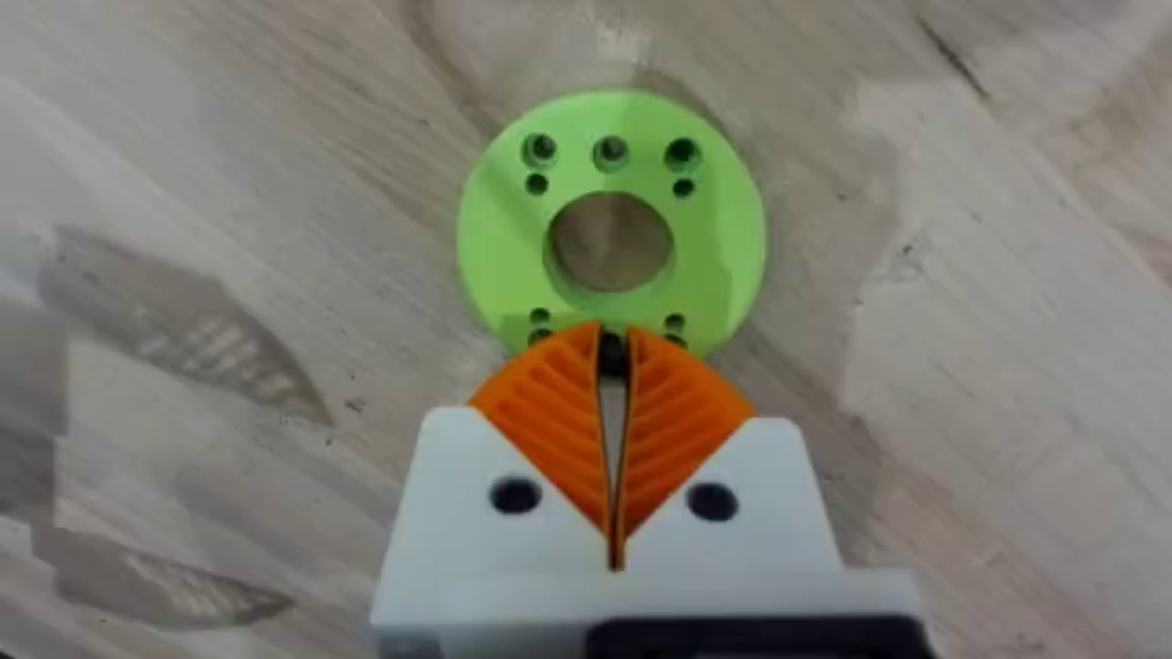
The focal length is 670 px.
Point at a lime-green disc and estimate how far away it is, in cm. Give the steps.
Pixel: (718, 240)
Edges: (458, 217), (764, 226)
Size in the image = √((764 − 458)² + (226 − 217)²) = 306 px
Actual size ≈ 9.0 cm
Depth = focal length × actual size ÷ size in the image = 670 × 9.0 ÷ 306 = 19.7 cm
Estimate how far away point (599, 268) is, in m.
0.211
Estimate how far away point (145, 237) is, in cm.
22.0
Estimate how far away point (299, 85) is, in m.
0.196
